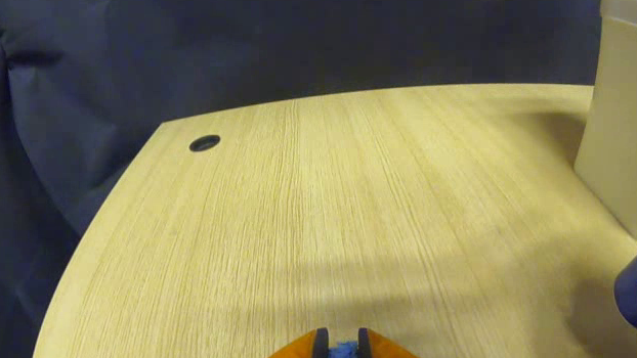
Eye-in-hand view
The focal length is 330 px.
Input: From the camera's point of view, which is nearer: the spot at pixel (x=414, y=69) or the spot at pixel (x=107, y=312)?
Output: spot at pixel (x=107, y=312)
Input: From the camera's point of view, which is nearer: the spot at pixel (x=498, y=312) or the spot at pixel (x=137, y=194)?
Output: spot at pixel (x=498, y=312)
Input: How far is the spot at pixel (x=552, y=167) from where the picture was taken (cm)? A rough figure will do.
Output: 37
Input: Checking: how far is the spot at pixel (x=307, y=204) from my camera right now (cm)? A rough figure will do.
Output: 37
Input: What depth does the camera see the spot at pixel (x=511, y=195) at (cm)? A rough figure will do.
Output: 34
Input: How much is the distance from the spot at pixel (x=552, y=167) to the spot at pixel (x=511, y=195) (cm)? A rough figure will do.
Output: 11
